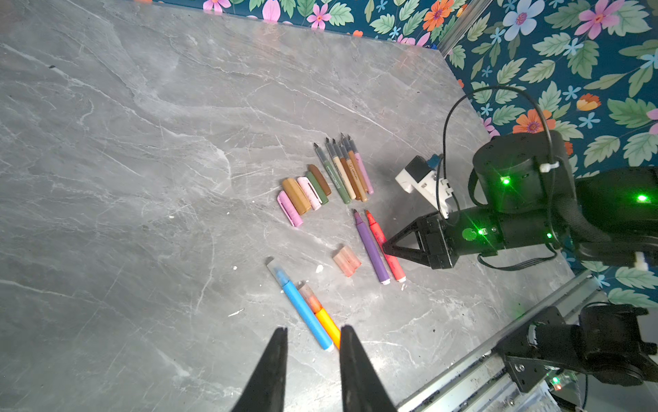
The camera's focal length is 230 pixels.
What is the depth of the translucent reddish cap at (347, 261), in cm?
34.0
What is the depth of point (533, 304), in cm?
46.8
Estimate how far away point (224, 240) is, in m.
0.32
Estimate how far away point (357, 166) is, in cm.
43.2
